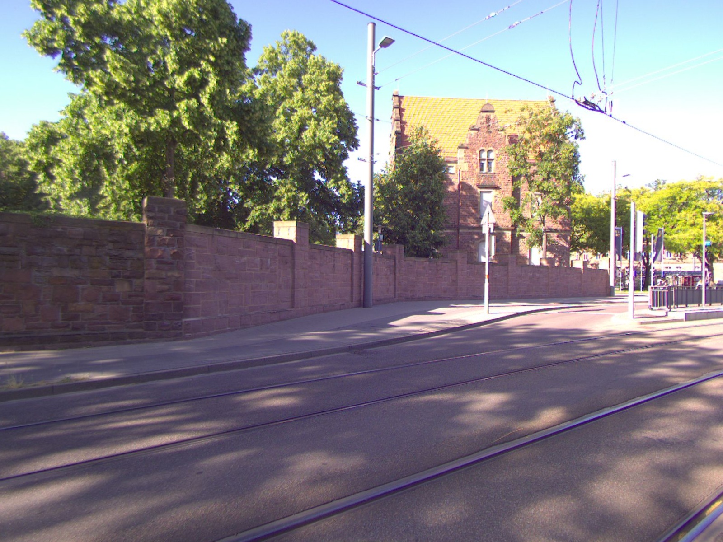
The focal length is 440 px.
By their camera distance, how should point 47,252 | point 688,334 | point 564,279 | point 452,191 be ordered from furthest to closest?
point 452,191
point 564,279
point 688,334
point 47,252

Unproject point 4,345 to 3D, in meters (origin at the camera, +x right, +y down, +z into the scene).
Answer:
(-6.07, 1.22, 7.70)

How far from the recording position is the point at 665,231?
50311 mm

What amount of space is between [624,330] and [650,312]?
5499 millimetres

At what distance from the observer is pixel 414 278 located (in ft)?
73.3

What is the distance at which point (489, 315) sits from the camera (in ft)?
50.8

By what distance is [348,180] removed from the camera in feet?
119

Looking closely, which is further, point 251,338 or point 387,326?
point 387,326

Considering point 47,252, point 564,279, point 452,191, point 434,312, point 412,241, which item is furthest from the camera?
point 452,191

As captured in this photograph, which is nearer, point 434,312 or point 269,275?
point 269,275

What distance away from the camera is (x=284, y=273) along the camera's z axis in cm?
1272

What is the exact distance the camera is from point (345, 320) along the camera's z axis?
12312mm

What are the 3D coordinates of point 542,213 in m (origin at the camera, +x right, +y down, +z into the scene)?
(18.11, -5.52, 44.06)

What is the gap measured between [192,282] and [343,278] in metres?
7.38

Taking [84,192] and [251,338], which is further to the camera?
[84,192]

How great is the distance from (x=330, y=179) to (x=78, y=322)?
25156 mm

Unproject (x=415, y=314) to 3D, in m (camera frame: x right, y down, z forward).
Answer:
(1.73, 1.35, 14.27)

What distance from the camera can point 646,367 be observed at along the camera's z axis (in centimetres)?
736

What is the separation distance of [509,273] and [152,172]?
20.4m

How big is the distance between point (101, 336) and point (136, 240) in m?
1.86

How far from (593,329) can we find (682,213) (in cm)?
4549

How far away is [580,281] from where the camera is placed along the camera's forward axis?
33.4 m

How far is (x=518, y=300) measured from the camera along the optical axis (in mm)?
23191
